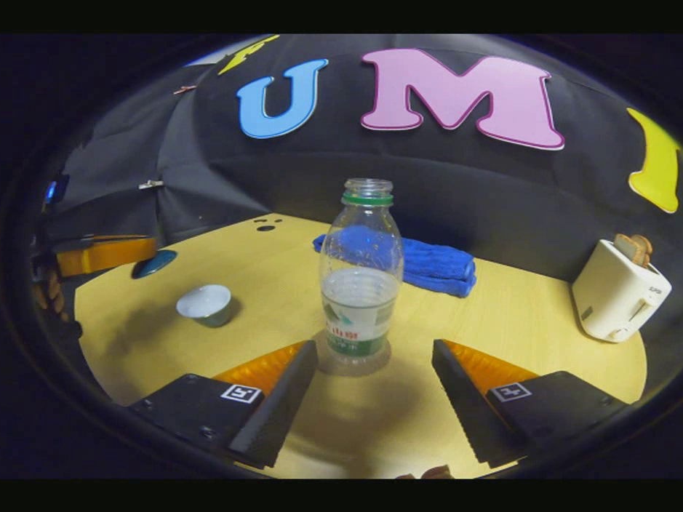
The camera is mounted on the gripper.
Could you estimate how far point column 289, row 380 is from the camera? -> Depth: 9.3 centimetres.
depth of point column 470, row 341 relative to point column 370, row 204, how much more -> Just about 10.4 centimetres.
Which one is closer up, point column 490, row 193 or point column 254, row 166? -> Point column 490, row 193.
what depth is point column 521, row 287 at -> 38.3 centimetres or so.
what depth is point column 479, row 241 at -> Around 47.7 centimetres.
Tell me the distance between point column 490, row 193 and point column 254, row 166. -> Estimated: 67.4 centimetres.
